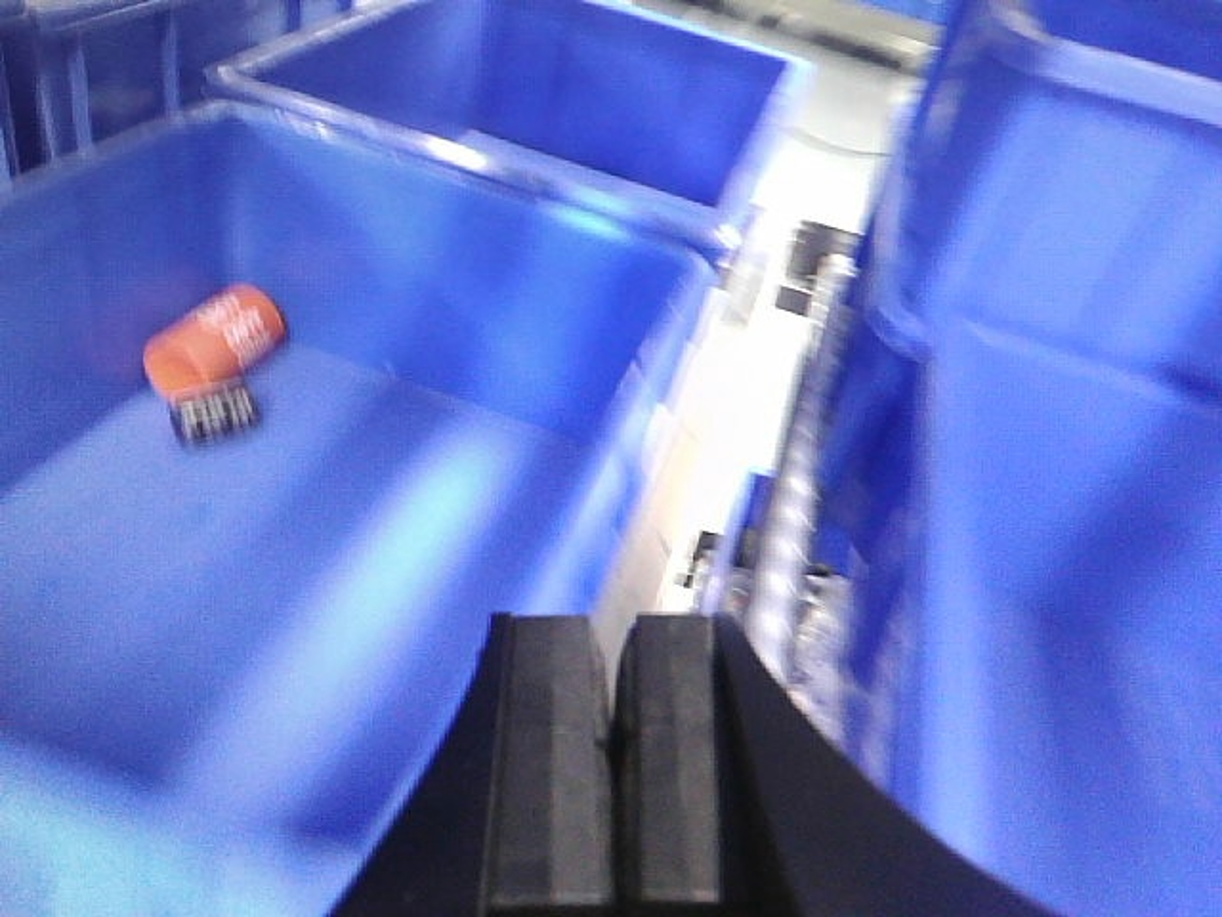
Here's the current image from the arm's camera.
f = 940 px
estimated width of the cylindrical capacitor - 1.8 inches
viewer distance to the cylindrical capacitor - 22.7 inches
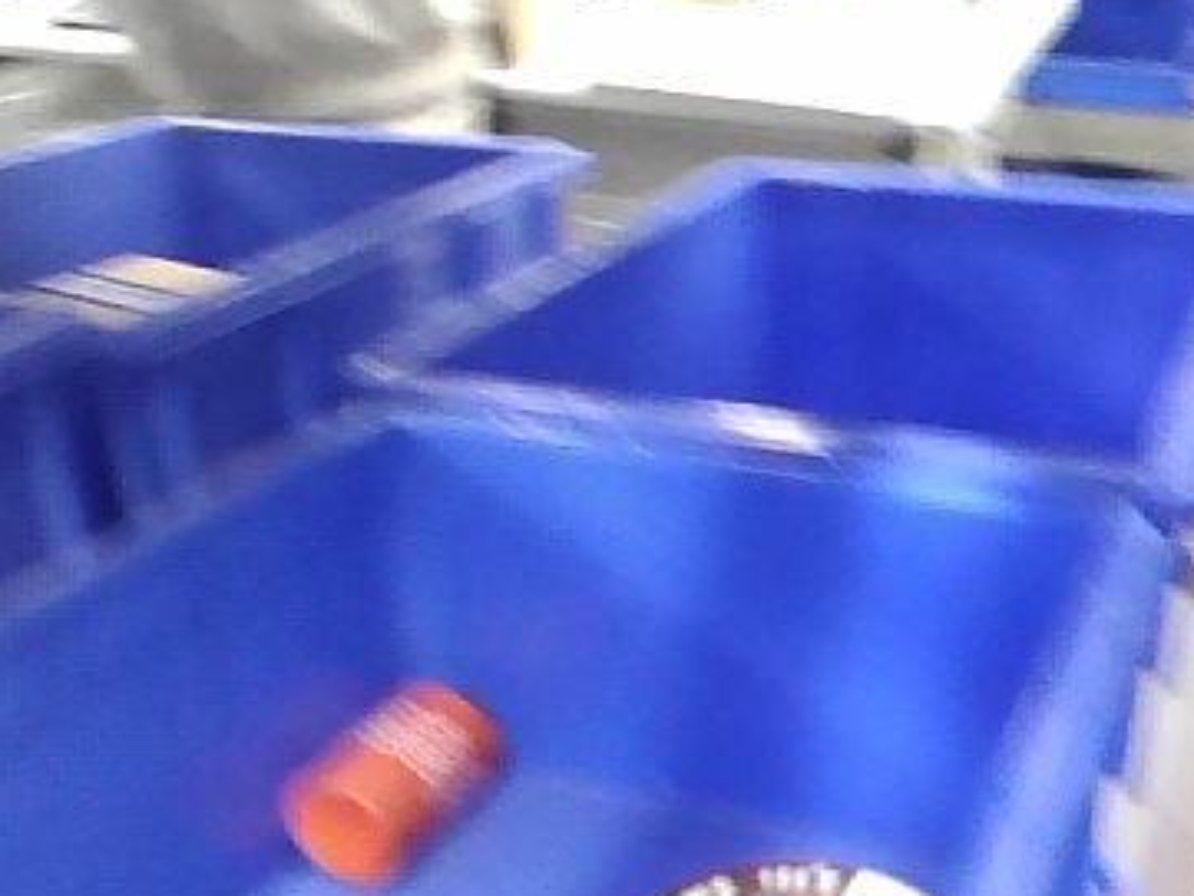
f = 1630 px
estimated width of the orange cylinder - 2.1 inches
viewer distance to the orange cylinder - 24.7 inches
